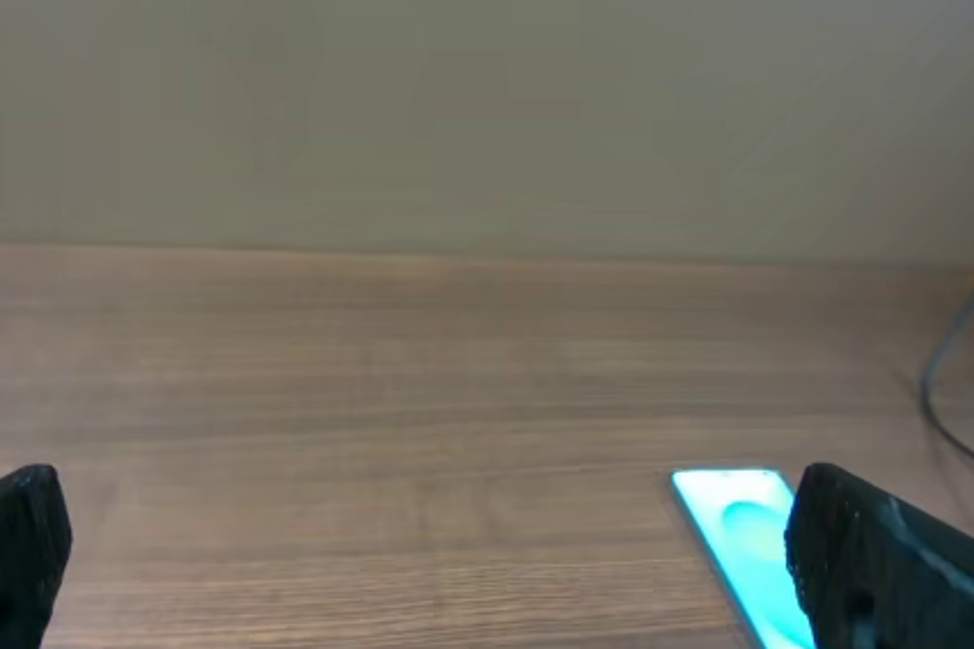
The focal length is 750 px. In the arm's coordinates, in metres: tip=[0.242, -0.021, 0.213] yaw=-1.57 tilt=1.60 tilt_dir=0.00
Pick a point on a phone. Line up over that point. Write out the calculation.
Phone: pixel (736, 501)
Going straight down, the gripper lands: below the image
Offset right in the image: about 0.197 m
Offset up in the image: about 0.250 m
Image right, in the arm's axes = (cos(yaw), sin(yaw)) = (cos(-1.57), sin(-1.57)) = (0.001, -1.000)
Image up, in the arm's axes = (-sin(yaw), cos(yaw)) = (1.000, 0.001)
Move = offset right * image right + offset up * image up = 0.197 * (0.001, -1.000) + 0.250 * (1.000, 0.001) = (0.250, -0.197) m
New position = tip + move = (0.242, -0.021) + (0.250, -0.197) = (0.492, -0.218) m
Distance to move = sqrt(0.250^2 + (-0.197)^2) = 0.318 m
Lined up to begin with (within 0.02 m)? 0.318 >= 0.02, so no
